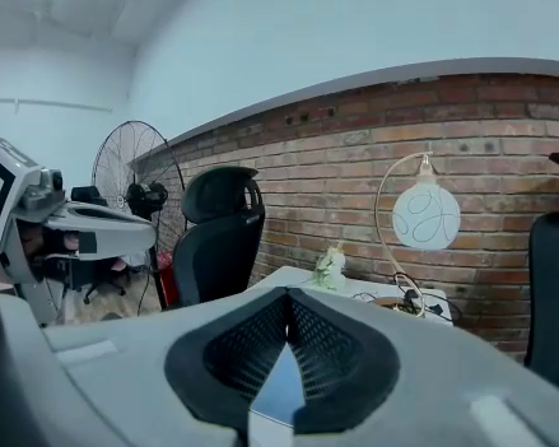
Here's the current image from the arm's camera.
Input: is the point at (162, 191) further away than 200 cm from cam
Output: No.
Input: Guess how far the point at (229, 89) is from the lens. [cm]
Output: 76.0 cm.
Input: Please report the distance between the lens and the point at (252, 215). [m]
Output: 0.617 m.
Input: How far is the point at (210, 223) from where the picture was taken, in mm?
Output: 482 mm.
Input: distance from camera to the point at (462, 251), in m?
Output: 0.480 m.
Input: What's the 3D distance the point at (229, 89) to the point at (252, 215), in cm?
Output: 62.6 cm.
